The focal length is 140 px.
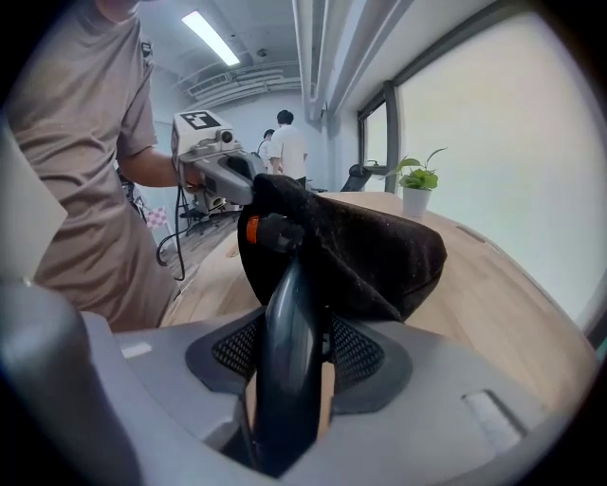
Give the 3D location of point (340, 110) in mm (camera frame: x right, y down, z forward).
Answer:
(554, -1858, 1615)

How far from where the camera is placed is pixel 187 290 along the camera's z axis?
202mm

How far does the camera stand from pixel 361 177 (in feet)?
5.394

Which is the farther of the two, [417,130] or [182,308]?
[417,130]

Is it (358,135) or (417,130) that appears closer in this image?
(417,130)

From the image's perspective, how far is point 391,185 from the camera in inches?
47.56

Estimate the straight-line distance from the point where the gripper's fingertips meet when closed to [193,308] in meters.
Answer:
0.172

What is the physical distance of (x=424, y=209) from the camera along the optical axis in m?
0.407

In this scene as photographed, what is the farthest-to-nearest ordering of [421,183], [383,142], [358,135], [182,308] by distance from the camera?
1. [358,135]
2. [383,142]
3. [421,183]
4. [182,308]

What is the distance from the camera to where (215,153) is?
168 millimetres

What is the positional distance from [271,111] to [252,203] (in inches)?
135.42

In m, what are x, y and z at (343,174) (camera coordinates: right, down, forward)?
(0.638, -1.012, 2.059)

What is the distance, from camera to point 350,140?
1.815 metres

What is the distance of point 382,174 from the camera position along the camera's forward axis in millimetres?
1358

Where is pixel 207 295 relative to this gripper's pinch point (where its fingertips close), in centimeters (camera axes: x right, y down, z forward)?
(-14.3, 3.5, 8.6)

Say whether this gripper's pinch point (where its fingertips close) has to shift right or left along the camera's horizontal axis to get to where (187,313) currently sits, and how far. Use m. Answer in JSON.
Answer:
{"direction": "left", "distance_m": 0.159}

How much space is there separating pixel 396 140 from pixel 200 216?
360.6cm

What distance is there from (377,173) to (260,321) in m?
1.833

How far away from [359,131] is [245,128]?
2361mm

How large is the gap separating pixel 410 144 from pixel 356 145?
3.649ft

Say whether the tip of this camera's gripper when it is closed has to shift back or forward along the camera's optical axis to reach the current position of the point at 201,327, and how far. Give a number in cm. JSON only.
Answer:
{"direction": "back", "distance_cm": 4.4}

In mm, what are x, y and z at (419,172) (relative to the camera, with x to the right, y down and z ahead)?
(384, -221, 367)

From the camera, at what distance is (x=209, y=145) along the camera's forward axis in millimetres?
157

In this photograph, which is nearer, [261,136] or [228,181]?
[228,181]

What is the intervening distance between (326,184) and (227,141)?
298.6cm

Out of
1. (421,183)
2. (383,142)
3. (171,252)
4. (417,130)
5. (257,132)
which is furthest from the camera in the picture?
(257,132)

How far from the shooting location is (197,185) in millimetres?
181
